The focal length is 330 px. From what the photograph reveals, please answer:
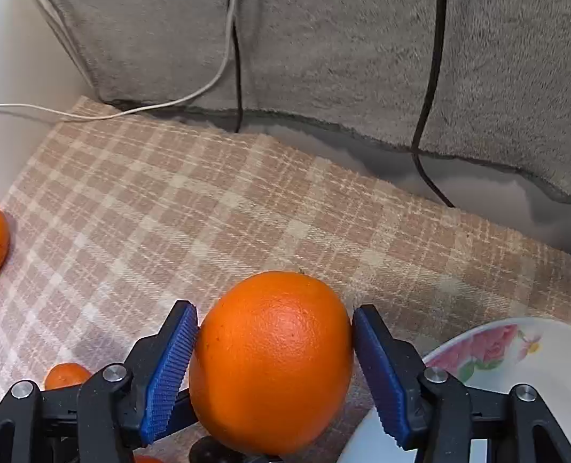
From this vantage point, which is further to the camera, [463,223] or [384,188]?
[384,188]

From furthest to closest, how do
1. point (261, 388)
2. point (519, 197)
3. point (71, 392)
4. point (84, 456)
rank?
point (519, 197) → point (261, 388) → point (71, 392) → point (84, 456)

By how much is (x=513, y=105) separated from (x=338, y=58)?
99 mm

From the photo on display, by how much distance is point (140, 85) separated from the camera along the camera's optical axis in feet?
0.895

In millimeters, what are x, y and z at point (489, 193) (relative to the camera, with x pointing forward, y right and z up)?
(193, 139, 25)

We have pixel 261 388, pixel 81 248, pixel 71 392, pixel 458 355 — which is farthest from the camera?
pixel 81 248

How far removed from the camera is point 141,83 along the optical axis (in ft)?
0.881

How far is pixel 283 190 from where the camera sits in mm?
214

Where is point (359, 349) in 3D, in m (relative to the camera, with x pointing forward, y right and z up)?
(0.108, 0.026, -0.041)

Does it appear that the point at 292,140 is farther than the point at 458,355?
Yes

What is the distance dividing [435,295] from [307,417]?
0.354ft

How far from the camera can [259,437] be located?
98 millimetres

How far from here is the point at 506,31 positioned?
0.326ft

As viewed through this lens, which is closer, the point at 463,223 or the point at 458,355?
the point at 458,355

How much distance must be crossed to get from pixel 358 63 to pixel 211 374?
0.540 ft

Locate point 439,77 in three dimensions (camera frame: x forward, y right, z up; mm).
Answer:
(142, 79, 78)

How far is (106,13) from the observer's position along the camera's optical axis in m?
0.194

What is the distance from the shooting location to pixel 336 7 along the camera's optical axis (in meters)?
0.134

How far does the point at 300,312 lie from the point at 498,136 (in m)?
0.145

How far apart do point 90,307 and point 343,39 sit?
0.232 meters

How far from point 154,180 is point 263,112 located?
0.097 m

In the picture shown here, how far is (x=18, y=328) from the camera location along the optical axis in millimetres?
193

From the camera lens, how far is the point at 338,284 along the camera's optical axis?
18.3 centimetres
